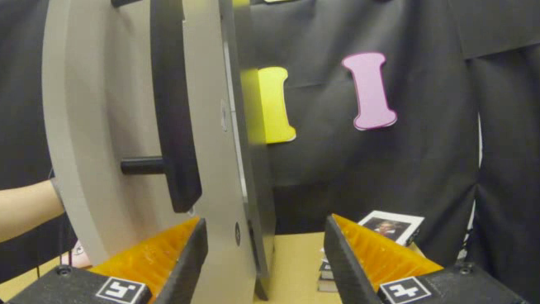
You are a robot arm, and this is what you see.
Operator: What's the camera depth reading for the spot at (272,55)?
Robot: Roughly 90.4 cm
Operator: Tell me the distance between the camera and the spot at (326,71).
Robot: Roughly 88.2 cm
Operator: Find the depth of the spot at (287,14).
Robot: Roughly 87.0 cm
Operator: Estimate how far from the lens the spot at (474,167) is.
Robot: Roughly 82.5 cm
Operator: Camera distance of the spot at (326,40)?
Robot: Roughly 86.3 cm
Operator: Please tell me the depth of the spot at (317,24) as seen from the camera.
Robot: Roughly 85.9 cm
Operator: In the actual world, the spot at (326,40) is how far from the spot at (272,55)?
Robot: Roughly 20.8 cm
